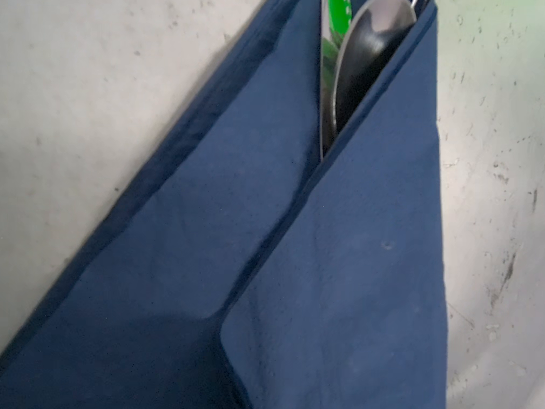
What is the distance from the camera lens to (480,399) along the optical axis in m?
0.17

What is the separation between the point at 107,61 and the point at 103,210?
0.03 m

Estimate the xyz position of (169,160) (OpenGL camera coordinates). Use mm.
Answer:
(-25, 10, -90)

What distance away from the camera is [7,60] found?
0.252ft

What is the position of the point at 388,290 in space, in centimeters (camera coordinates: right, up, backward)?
(3.9, -2.8, -12.4)

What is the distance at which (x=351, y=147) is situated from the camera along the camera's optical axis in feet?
0.37

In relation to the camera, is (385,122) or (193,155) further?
(385,122)

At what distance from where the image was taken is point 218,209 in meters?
0.09

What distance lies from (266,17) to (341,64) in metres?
0.03

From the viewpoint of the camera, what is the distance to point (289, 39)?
0.350 ft

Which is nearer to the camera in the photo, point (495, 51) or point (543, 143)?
point (495, 51)

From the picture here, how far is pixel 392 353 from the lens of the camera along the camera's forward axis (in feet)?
0.41

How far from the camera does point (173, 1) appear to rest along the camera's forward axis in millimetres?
95

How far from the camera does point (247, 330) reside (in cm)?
9.7

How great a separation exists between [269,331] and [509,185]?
0.475ft

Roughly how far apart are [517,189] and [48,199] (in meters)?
0.20

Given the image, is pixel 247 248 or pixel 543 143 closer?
pixel 247 248

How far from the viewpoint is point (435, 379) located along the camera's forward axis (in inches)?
5.47

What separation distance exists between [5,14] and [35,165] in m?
0.03

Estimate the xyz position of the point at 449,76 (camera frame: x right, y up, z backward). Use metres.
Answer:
(0.071, 0.047, -0.155)

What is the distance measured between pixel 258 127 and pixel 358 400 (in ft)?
0.29

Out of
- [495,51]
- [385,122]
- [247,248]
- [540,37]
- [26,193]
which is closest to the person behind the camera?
[26,193]

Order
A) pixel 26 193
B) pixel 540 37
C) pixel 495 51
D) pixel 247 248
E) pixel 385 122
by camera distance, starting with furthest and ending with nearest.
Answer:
pixel 540 37, pixel 495 51, pixel 385 122, pixel 247 248, pixel 26 193
